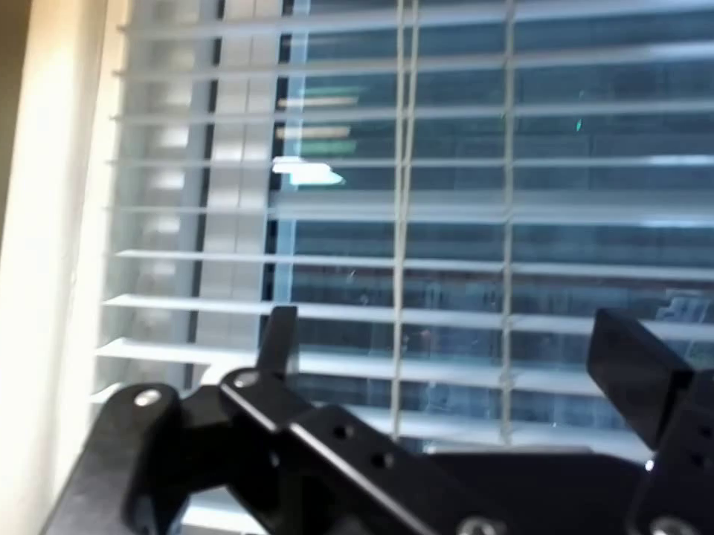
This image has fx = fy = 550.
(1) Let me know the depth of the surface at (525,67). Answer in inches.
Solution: Close to 10.9 inches.
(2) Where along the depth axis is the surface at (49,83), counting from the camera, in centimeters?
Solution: Maybe 25.7 centimeters.
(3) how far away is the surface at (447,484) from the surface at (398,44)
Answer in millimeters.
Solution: roughly 255 millimeters
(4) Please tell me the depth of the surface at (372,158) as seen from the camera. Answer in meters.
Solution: Looks like 0.282 meters.
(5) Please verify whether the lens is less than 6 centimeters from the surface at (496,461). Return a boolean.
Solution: False
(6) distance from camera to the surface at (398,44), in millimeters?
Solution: It's 285 millimeters away.
